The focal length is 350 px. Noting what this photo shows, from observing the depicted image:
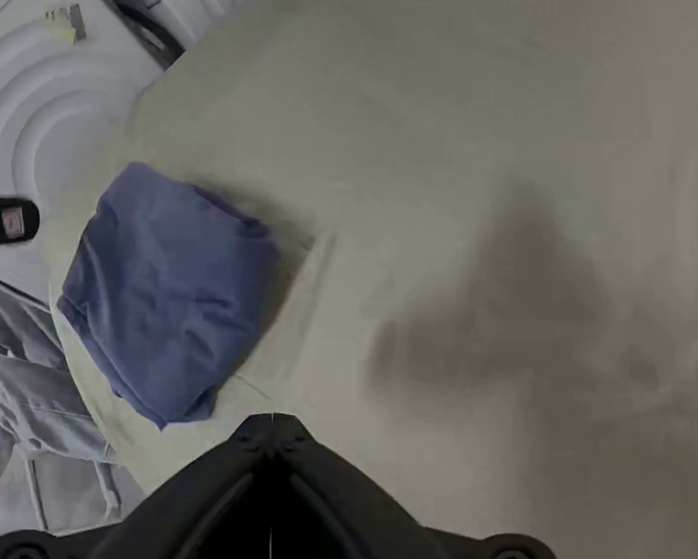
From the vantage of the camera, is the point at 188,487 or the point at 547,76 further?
the point at 547,76

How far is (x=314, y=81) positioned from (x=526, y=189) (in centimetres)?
22.8

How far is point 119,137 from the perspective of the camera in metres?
0.429

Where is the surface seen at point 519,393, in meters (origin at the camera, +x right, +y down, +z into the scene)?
(0.089, 0.058, 0.166)

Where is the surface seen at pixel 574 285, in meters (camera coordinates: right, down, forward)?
(0.127, 0.005, 0.176)

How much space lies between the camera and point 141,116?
43.2cm

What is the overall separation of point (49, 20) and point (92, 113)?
0.684 feet

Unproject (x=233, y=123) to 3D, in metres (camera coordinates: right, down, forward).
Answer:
(-0.116, -0.163, 0.330)

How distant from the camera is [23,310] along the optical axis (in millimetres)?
522

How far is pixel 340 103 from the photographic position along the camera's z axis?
0.945 feet

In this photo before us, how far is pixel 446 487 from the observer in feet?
0.518

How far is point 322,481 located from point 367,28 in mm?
412

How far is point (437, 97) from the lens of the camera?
0.256 metres

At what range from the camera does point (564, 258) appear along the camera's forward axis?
18.3cm

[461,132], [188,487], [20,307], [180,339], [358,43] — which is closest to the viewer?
[188,487]

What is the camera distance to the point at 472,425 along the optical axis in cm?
16.7

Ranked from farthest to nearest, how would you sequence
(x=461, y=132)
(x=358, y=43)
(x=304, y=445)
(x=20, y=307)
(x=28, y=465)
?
1. (x=28, y=465)
2. (x=20, y=307)
3. (x=358, y=43)
4. (x=461, y=132)
5. (x=304, y=445)

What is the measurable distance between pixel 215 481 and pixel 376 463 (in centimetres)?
12.4

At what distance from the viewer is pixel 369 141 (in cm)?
25.9

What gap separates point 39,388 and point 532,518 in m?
0.653

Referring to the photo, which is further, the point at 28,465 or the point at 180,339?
the point at 28,465

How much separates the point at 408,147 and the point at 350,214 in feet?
0.222
